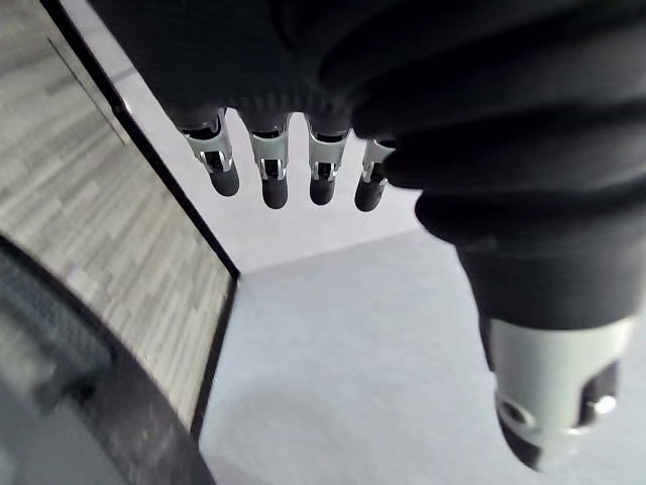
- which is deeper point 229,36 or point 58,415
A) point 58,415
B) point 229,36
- A) point 58,415
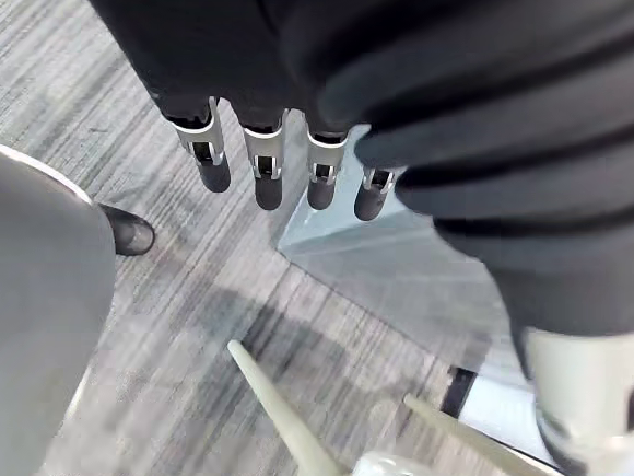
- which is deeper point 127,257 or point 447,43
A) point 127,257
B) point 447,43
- A) point 127,257
